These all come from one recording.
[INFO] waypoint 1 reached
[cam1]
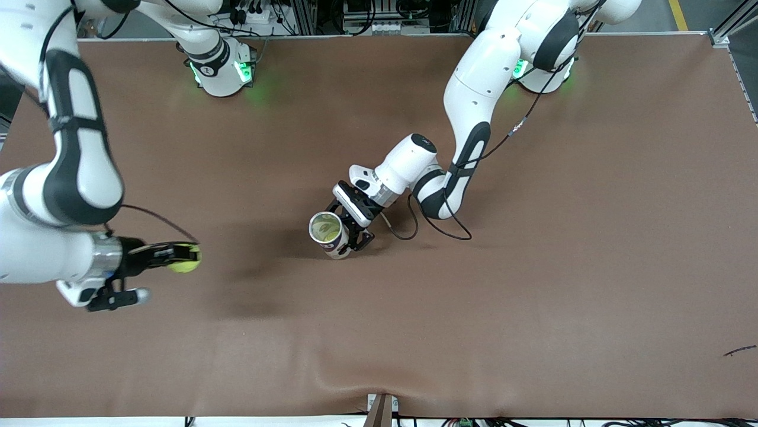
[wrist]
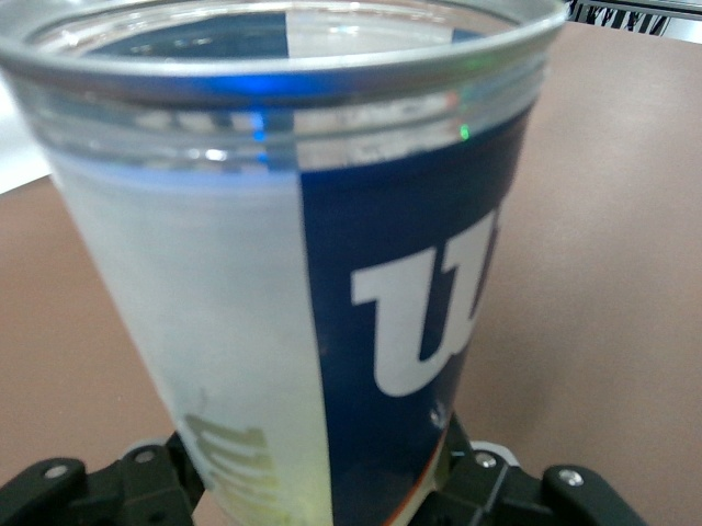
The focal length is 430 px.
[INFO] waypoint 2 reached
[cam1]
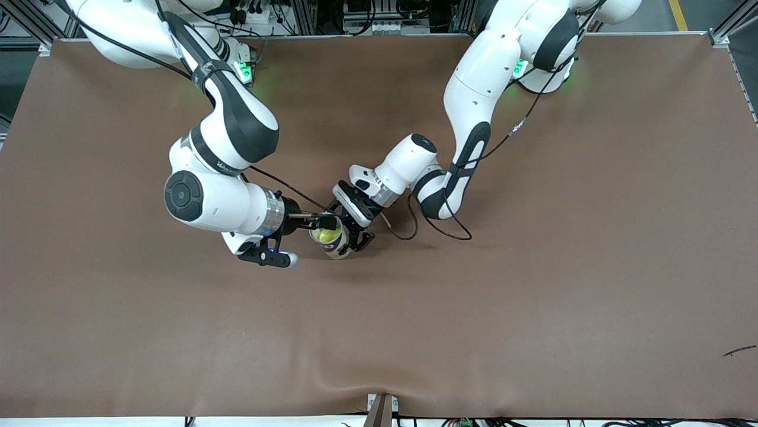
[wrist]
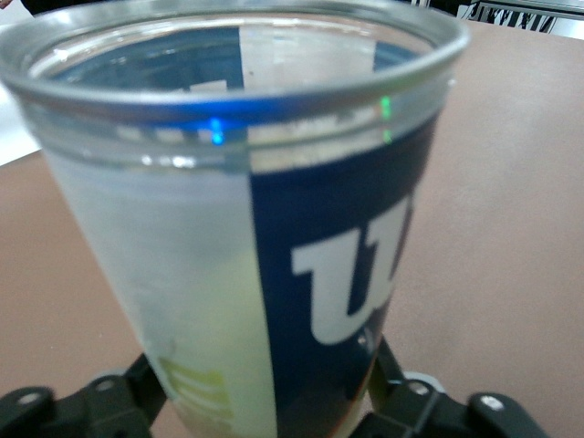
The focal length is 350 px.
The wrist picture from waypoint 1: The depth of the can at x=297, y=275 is eighty-three millimetres.
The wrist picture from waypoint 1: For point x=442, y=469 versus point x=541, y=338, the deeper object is point x=541, y=338.
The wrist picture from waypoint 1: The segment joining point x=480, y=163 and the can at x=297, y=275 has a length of one hundred thirty millimetres.
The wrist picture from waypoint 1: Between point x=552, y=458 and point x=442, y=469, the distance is one hundred twenty-three millimetres.
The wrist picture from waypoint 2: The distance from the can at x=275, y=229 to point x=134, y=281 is forty-nine millimetres.
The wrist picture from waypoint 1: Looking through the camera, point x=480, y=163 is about one hundred eighty-five millimetres away.
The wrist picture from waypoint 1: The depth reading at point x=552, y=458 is two hundred twenty-one millimetres.
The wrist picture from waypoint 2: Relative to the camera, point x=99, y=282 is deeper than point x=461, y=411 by one hundred seventy millimetres.
